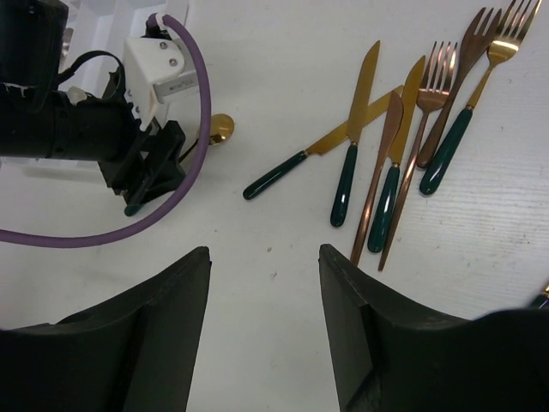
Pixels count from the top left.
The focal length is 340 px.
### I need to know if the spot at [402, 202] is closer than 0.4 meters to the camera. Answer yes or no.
Yes

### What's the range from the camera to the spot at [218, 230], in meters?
0.383 meters

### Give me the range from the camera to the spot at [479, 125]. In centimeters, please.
29.8 centimeters

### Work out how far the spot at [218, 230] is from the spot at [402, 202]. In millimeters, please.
198 millimeters

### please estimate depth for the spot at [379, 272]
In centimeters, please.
30.8 centimeters

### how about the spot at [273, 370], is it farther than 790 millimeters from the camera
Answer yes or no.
No

